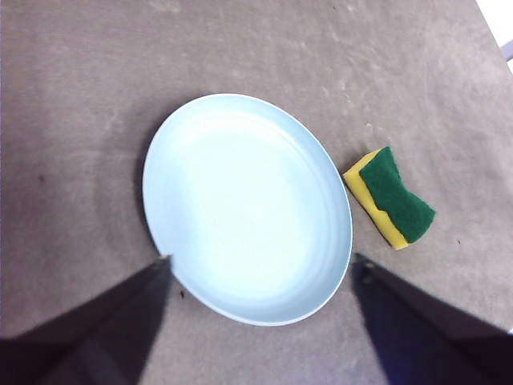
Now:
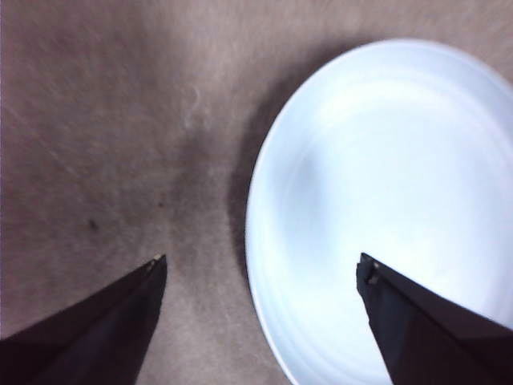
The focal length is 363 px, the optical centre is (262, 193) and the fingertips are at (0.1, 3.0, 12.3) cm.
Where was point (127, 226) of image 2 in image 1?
[63, 181]
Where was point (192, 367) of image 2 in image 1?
[104, 275]
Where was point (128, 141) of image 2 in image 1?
[68, 133]
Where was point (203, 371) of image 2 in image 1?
[111, 279]
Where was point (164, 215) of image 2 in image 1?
[89, 178]
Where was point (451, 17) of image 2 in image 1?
[276, 92]
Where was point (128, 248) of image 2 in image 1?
[63, 194]
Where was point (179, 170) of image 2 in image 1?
[100, 153]
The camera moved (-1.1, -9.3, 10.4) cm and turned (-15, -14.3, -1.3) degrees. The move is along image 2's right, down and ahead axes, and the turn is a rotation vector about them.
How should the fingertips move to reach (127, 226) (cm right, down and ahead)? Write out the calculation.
In image 1: (63, 181)
Lens distortion: small
Without the rotation = (63, 181) rotated by (15, 14.3, 1.3) degrees = (165, 85)
Parallax in y = 85 − 226 = -141 px
Pixels from centre = 85 − 193 = -108 px
Depth = (focal length × move down − pixels from centre × move ahead) / parallax = (363 × (-9.3) − (-108) × 10.4) / (-141) = (-3375.9 − (-1123.2)) / (-141) = -2252.7 / (-141) = 16.0 cm
Right of the camera = (x − centre x) × depth / focal length = (127 − 262) × 16.0 / 363 = -6.0 cm
Down from the camera = (y − centre y) × depth / focal length = (226 − 193) × 16.0 / 363 = 1.5 cm
From the fingertips = (right, down, depth) − fingertips = (-6.0, 1.5, 16.0) − (0.1, 3.0, 12.3) = (-6.1, -1.5, 3.7) cm
Between the fingers? no
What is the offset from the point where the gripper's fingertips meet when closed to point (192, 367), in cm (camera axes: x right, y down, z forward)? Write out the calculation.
In image 1: (104, 275)
Lens distortion: small
Without the rotation = (104, 275) rotated by (15, 14.3, 1.3) degrees = (205, 174)
Parallax in y = 174 − 367 = -193 px
Pixels from centre = 174 − 193 = -19 px
Depth = (focal length × move down − pixels from centre × move ahead) / parallax = (363 × (-9.3) − (-19) × 10.4) / (-193) = (-3375.9 − (-197.6)) / (-193) = -3178.3 / (-193) = 16.5 cm
Right of the camera = (x − centre x) × depth / focal length = (192 − 262) × 16.5 / 363 = -3.2 cm
Down from the camera = (y − centre y) × depth / focal length = (367 − 193) × 16.5 / 363 = 7.9 cm
From the fingertips = (right, down, depth) − fingertips = (-3.2, 7.9, 16.5) − (0.1, 3.0, 12.3) = (-3.3, 4.9, 4.2) cm
Between the fingers? no
